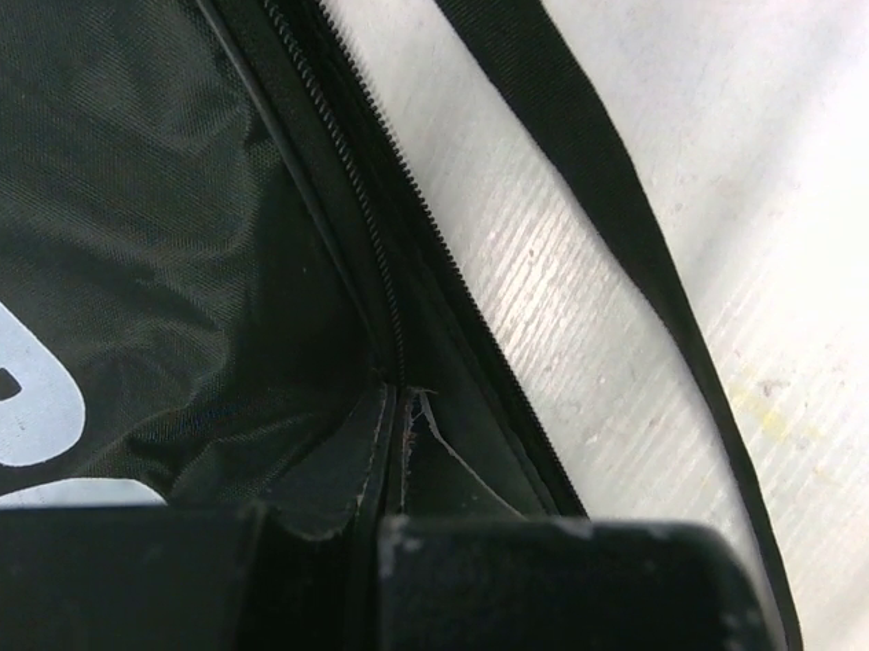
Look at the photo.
Which direction should the gripper move sideways to give the thin black strap at column 501, row 22 a wide berth? -> left
Is the zipper at column 436, row 252 within the 2 cm mark from the gripper's fingertips when measured in a straight line? (yes/no) -> No.
To reach the zipper at column 436, row 252, which vertical direction in the picture must the thin black strap at column 501, row 22 travel? -> down
